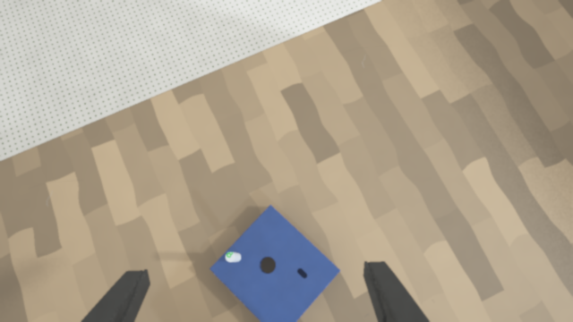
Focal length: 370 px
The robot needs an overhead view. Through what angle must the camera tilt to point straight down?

around 15 deg

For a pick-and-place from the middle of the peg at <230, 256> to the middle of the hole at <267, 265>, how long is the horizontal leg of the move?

around 23 millimetres

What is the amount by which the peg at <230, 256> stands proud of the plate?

around 30 millimetres

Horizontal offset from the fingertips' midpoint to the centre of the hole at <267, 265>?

around 4 millimetres

